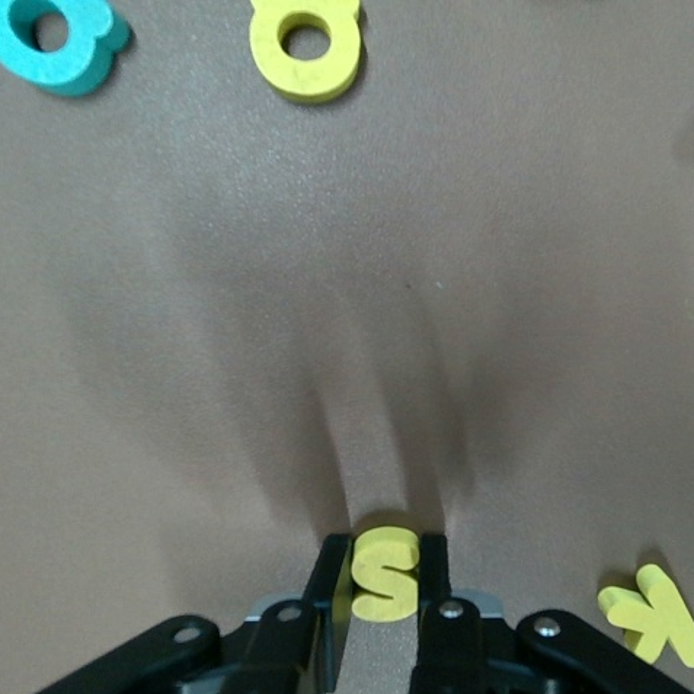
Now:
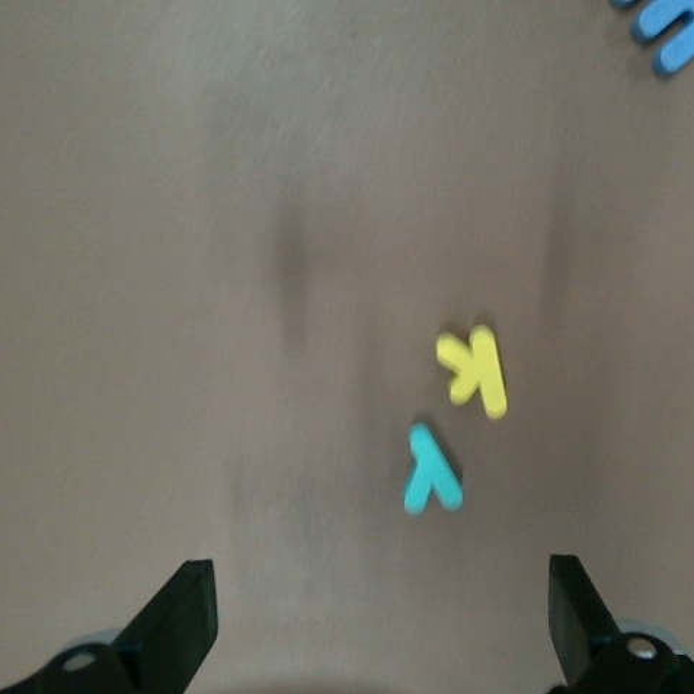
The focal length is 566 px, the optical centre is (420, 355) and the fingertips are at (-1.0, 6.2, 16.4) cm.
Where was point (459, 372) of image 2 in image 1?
[641, 629]
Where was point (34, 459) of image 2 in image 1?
out of view
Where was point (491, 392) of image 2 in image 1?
[685, 643]
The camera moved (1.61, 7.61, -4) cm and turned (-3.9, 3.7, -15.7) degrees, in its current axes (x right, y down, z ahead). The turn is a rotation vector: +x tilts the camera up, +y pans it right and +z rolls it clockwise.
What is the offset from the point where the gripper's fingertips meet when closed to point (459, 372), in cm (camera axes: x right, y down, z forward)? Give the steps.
Match in image 1: (641, 629)
Lens distortion: small
With the camera's turn undone = (641, 629) rotated by (3.9, -3.7, 15.7) degrees = (522, 621)
Disparity in y = 621 - 372 = 249 px
Pixels from centre = 621 - 355 = 266 px
Depth = (focal length · move down - pixels from centre · move ahead) / disparity = (566 · 7.61 - 266 · (-4)) / 249 = (4307.26 - (-1064)) / 249 = 5371.26 / 249 = 21.6 cm
Right of the camera = (x - centre x) · depth / focal length = (459 - 420) · 21.6 / 566 = 1.5 cm
Down from the camera = (y - centre y) · depth / focal length = (372 - 355) · 21.6 / 566 = 0.6 cm
Offset = (right, down, depth) - fingertips = (1.5, 0.6, 21.6) - (-1.0, 6.2, 16.4) = (2.5, -5.6, 5.2) cm
Would closing now pinch that exact spot? no
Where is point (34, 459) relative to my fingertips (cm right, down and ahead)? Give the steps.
Match in image 1: out of view, so can't triangulate
Estimated depth ≈ 21.3 cm
Right of the camera ≈ -14.7 cm
Down from the camera ≈ 3.9 cm
Offset = (right, down, depth) - fingertips = (-14.7, 3.9, 21.3) - (-1.0, 6.2, 16.4) = (-13.7, -2.3, 4.9) cm
Would closing now pinch that exact spot? no
